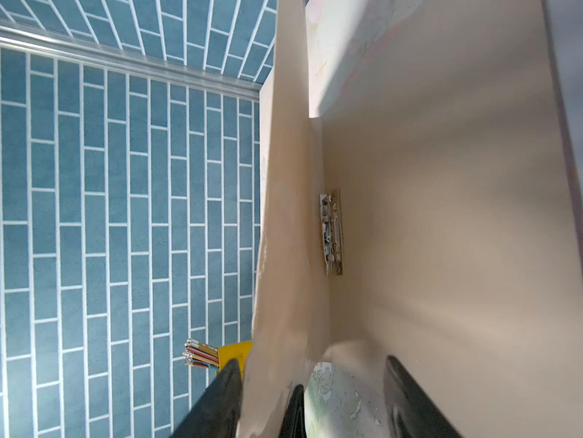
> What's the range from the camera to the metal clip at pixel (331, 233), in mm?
311 mm
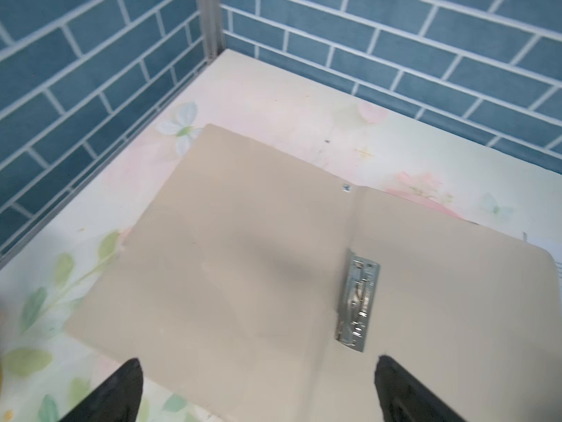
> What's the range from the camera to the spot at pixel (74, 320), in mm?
231 mm
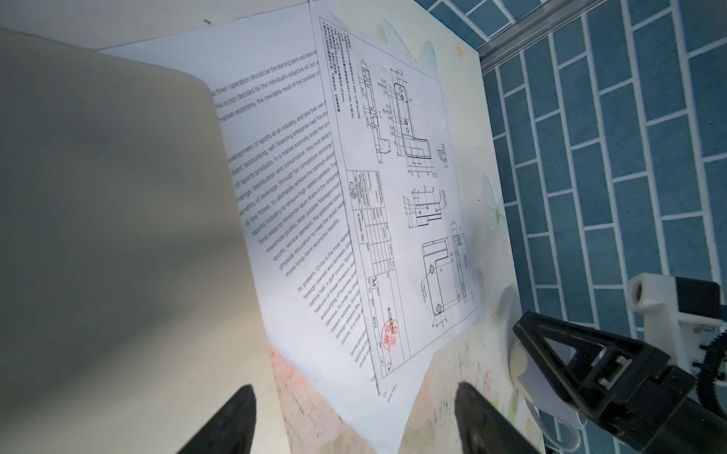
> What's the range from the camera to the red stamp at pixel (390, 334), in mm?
224 mm
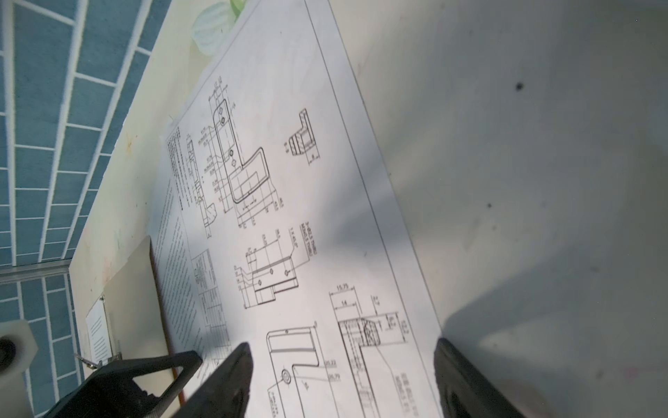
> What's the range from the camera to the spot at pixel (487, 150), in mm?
81 mm
